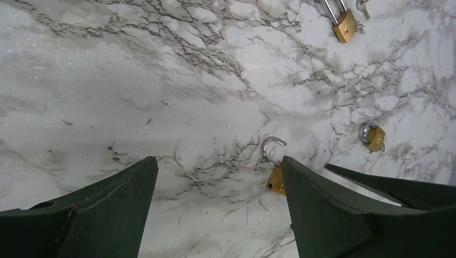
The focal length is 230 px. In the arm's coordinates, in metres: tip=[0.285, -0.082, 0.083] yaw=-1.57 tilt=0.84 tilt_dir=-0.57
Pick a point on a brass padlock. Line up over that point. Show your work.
Brass padlock: at (372, 135)
Spot straight below the gripper: (179, 139)
Error right in the picture: about 0.312 m
Error up in the picture: about -0.029 m
Picture right, in the arm's axes = (cos(yaw), sin(yaw)) = (cos(-1.57), sin(-1.57)) = (0.001, -1.000)
Picture up, in the arm's axes = (-sin(yaw), cos(yaw)) = (1.000, 0.001)
Move = error right * picture right + error up * picture up = 0.312 * (0.001, -1.000) + (-0.029) * (1.000, 0.001) = (-0.029, -0.312) m
New position = tip + move = (0.285, -0.082) + (-0.029, -0.312) = (0.256, -0.394) m
Distance to move = sqrt((-0.029)^2 + (-0.312)^2) = 0.313 m
Lined up already (within 0.02 m)? 0.313 >= 0.02, so no
